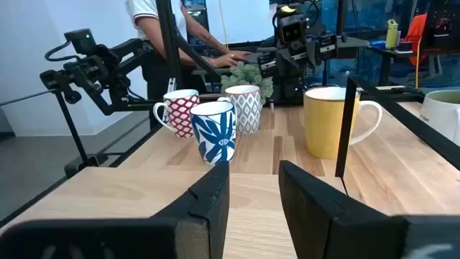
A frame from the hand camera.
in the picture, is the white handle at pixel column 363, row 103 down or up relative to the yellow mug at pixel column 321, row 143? Up
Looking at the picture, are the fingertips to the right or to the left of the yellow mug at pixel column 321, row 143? Left
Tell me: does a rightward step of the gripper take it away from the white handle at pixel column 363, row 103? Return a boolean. False
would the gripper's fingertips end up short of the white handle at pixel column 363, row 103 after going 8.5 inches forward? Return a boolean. True
